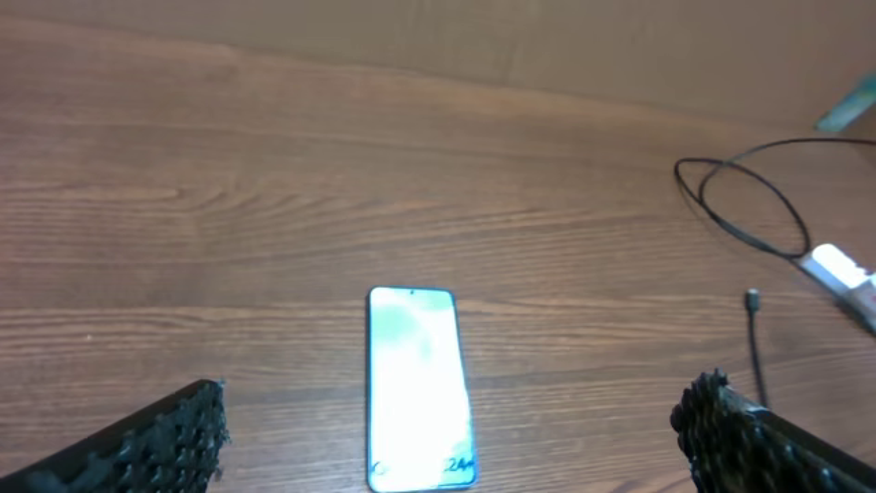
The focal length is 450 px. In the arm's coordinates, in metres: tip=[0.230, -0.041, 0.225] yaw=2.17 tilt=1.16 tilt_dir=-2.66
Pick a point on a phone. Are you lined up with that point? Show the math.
Phone: pixel (420, 432)
Going straight down, the gripper lands: below the picture
Gap right in the picture ≈ 0.050 m
Gap up in the picture ≈ 0.065 m
Picture right, in the arm's axes = (cos(yaw), sin(yaw)) = (cos(2.17), sin(2.17)) = (-0.564, 0.826)
Picture up, in the arm's axes = (-sin(yaw), cos(yaw)) = (-0.826, -0.564)
Move = gap right * picture right + gap up * picture up = 0.050 * (-0.564, 0.826) + 0.065 * (-0.826, -0.564) = (-0.082, 0.005) m
Goal = tip + move = (0.230, -0.041) + (-0.082, 0.005) = (0.148, -0.036) m
Length of the move = sqrt((-0.082)^2 + 0.005^2) = 0.082 m
Lined up (within 0.02 m)? 0.082 >= 0.02, so no
